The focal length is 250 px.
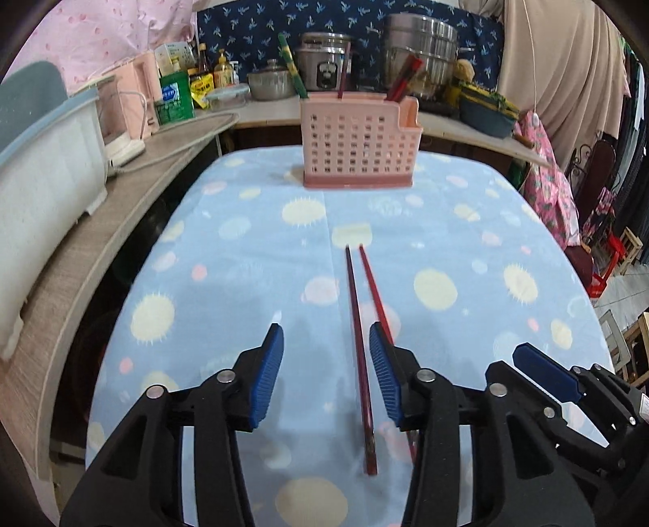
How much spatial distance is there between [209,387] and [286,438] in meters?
0.136

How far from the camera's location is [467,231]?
12.62 inches

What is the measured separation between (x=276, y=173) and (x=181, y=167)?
0.174 m

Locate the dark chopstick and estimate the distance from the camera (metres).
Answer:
(357, 324), 0.229 metres

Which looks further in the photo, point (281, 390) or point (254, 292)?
point (254, 292)

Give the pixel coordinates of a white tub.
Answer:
(45, 170)

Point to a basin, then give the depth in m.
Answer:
(487, 110), 0.565 m

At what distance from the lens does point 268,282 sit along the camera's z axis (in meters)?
0.263

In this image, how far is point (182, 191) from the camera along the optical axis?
455mm

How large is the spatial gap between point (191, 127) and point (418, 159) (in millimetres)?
540

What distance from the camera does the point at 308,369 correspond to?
0.660ft

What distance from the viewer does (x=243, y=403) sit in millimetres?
66

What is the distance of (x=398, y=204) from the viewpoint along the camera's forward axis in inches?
14.28

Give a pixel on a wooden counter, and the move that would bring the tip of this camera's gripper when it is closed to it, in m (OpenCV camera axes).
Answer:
(122, 211), offset (-0.282, -0.106, 0.125)

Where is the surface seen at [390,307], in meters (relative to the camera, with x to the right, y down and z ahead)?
(0.066, 0.045, 0.242)

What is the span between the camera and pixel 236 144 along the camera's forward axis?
2.201ft

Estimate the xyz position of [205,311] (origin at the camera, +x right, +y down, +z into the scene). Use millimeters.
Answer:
(-125, 50, 236)

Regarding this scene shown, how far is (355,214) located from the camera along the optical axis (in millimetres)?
340

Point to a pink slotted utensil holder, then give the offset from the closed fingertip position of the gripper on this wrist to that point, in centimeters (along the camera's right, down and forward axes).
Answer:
[357, 142], offset (4.7, -21.0, 20.0)

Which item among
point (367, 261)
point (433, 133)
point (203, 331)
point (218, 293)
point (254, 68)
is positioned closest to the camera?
point (203, 331)

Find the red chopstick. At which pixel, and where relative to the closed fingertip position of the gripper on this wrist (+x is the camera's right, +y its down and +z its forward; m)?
(370, 277), offset (0.048, -0.020, 0.135)

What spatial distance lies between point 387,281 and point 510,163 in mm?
866

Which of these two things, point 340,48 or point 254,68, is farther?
point 254,68
